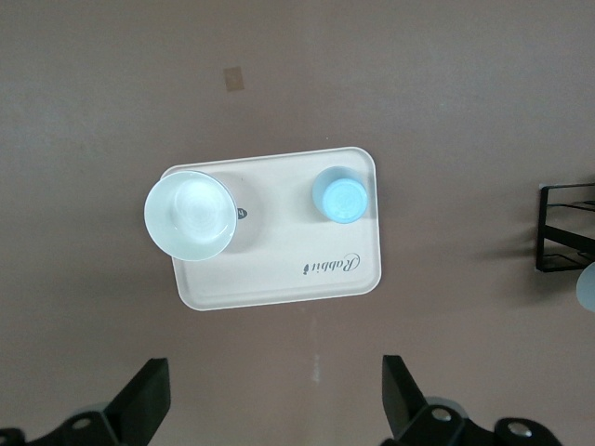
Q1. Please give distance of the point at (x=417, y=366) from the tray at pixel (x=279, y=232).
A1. 31.9 cm

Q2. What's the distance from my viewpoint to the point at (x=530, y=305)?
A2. 56.8 cm

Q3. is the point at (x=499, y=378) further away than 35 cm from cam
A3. yes

